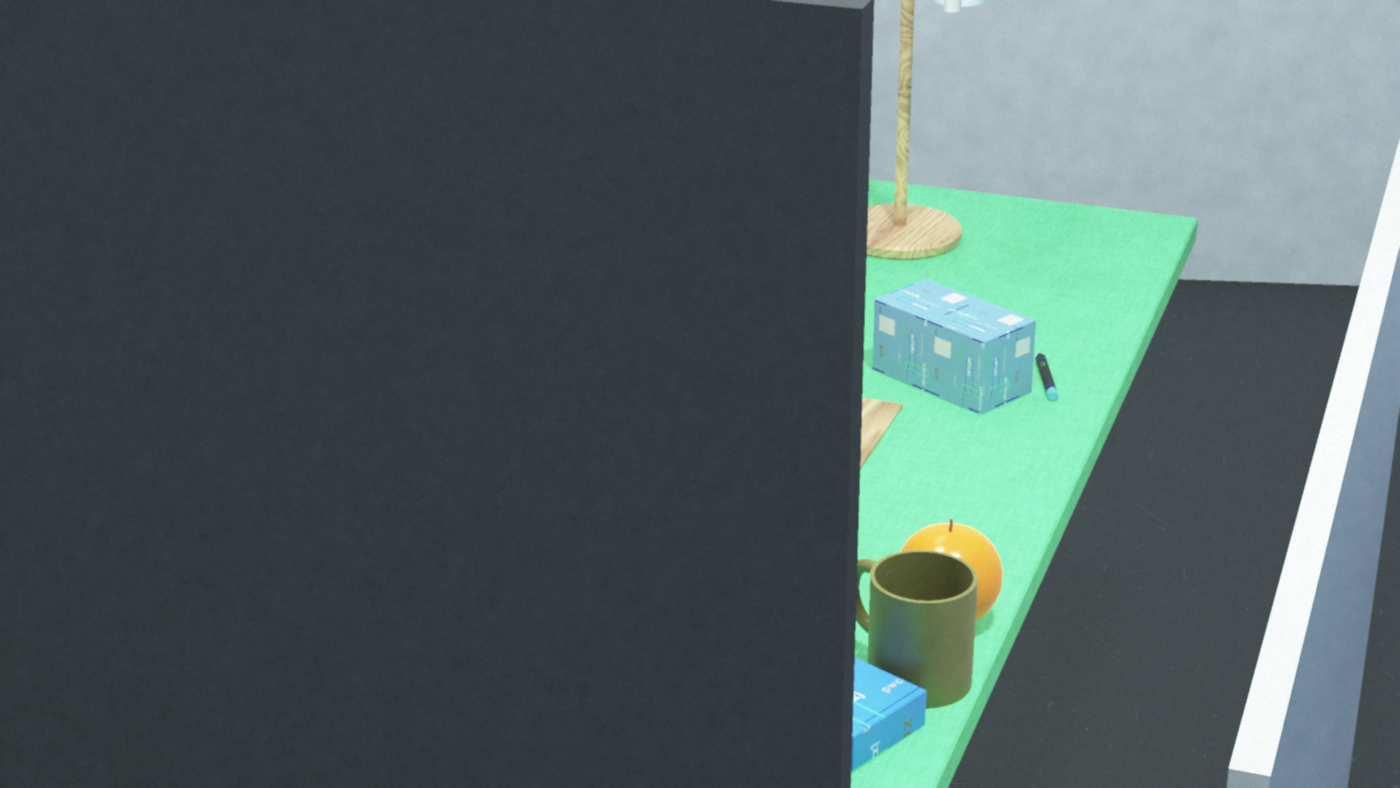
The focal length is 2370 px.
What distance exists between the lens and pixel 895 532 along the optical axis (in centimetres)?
182.7

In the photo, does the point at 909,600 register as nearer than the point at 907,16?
Yes

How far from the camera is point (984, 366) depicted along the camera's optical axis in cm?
199.4

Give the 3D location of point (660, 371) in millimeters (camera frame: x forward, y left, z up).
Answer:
(1158, 19, 11)

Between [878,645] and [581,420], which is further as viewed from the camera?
[878,645]

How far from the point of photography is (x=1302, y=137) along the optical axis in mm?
4043

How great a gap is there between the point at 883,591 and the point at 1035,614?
5.228 feet

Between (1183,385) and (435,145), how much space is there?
2778 mm

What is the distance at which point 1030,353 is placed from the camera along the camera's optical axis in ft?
6.67

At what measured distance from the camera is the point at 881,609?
1587mm

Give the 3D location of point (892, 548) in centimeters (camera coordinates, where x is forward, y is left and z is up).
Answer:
(180.4, -14.6, -11.8)

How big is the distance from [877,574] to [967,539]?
9.1 centimetres

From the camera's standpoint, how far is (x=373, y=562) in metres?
1.27

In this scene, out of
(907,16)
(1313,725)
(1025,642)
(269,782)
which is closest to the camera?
(269,782)

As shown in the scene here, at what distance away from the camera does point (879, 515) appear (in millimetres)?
1852

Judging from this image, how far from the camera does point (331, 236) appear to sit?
1.19 metres

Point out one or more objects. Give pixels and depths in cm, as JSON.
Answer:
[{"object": "pen", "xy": [1046, 377], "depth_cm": 206.0}, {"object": "mug", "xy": [924, 626], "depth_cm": 157.5}]

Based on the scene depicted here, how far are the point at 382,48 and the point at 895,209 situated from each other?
1.28 metres
